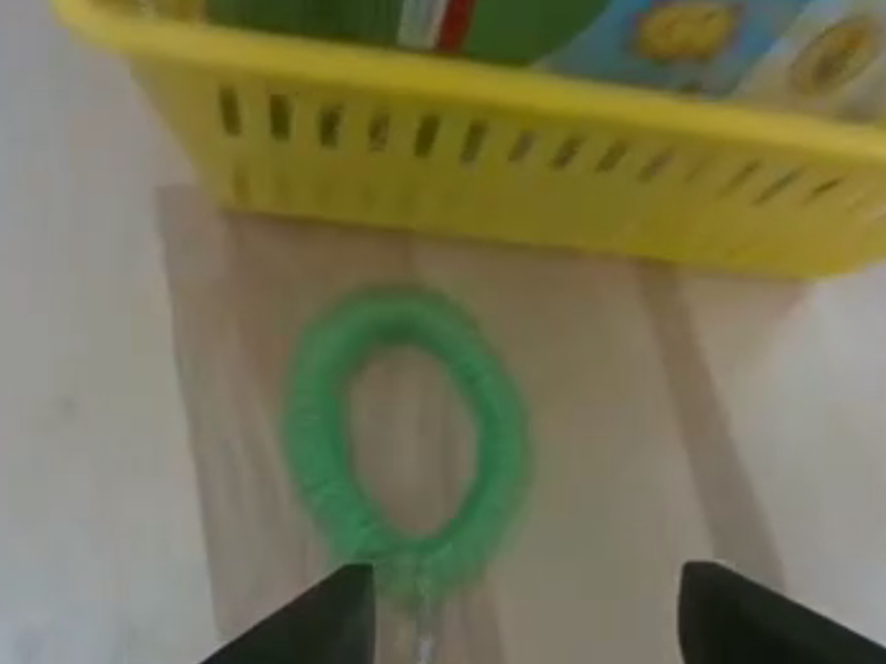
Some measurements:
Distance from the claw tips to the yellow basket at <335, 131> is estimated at 74 millimeters.
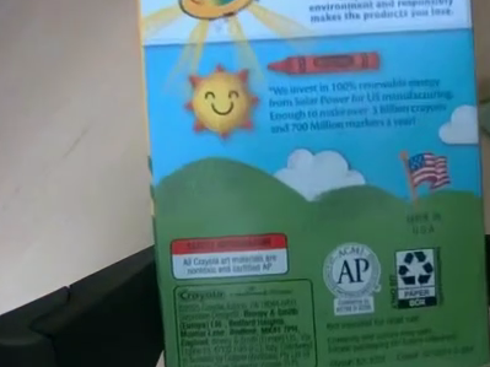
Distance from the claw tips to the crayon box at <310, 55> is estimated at 54 millimeters.
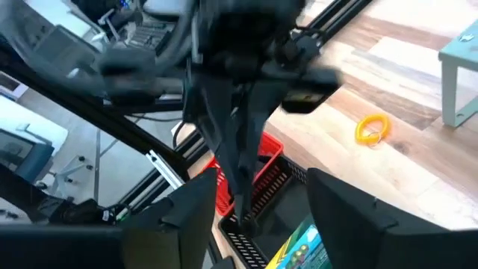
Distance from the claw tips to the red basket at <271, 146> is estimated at 328 millimeters.
